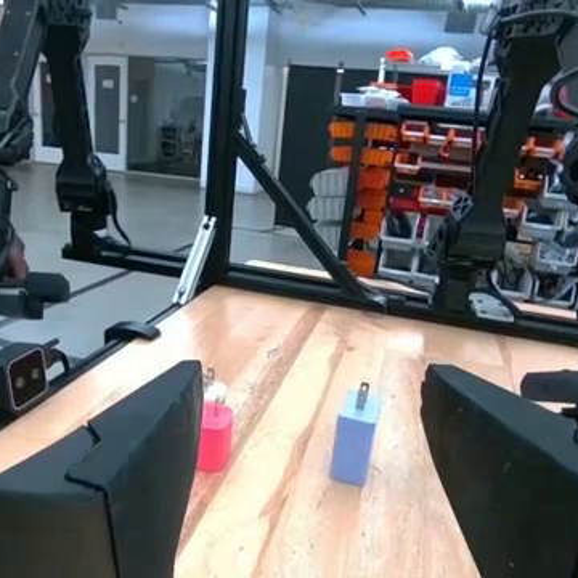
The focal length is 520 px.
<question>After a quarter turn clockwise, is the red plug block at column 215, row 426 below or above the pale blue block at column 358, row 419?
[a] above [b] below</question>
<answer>a</answer>
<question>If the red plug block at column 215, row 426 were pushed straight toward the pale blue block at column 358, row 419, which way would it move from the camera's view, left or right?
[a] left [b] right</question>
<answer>b</answer>
